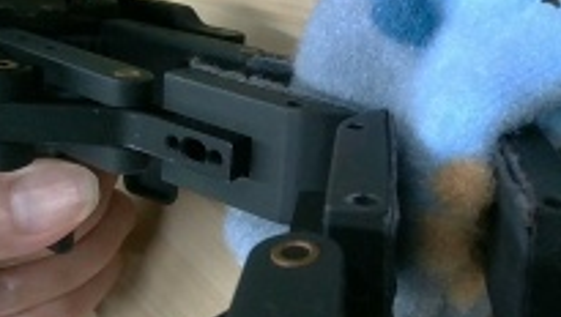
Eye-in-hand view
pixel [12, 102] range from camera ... 12.2 cm.
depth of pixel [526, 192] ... 7.0 cm.
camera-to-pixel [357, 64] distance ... 11.7 cm.
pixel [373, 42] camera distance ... 11.2 cm.
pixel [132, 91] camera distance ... 12.2 cm.
